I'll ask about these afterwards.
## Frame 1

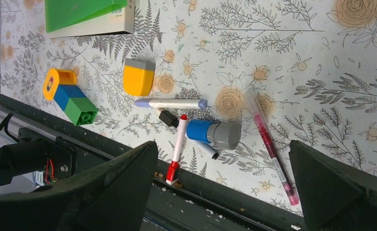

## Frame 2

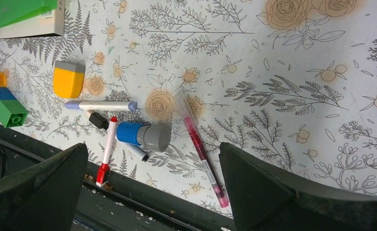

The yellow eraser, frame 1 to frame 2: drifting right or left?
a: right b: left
b: left
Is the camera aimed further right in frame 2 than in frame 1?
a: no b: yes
b: yes
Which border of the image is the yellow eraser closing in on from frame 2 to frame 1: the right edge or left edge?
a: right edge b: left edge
a: right edge
